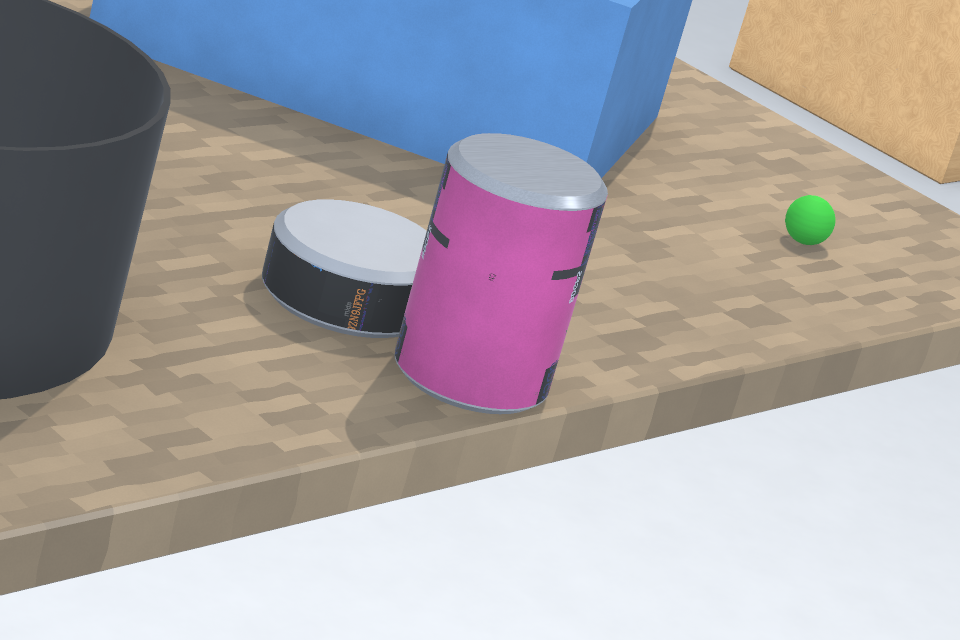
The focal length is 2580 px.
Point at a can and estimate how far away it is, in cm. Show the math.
Pixel: (499, 273)
Edges: (460, 407), (536, 141)
Size in the image = √((536 - 460)² + (407 - 141)²) = 277 px
Real size ≈ 12.6 cm
Depth = focal length × real size / size in the image = 2580 × 12.6 / 277 = 117.4 cm
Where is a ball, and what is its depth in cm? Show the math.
Pixel: (810, 220)
Edges: (792, 237), (827, 203)
Size in the image = √((827 - 792)² + (237 - 203)²) = 49 px
Real size ≈ 2.7 cm
Depth = focal length × real size / size in the image = 2580 × 2.7 / 49 = 142.2 cm
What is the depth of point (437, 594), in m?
2.450
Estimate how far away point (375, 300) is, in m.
1.196
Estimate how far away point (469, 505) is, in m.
2.626
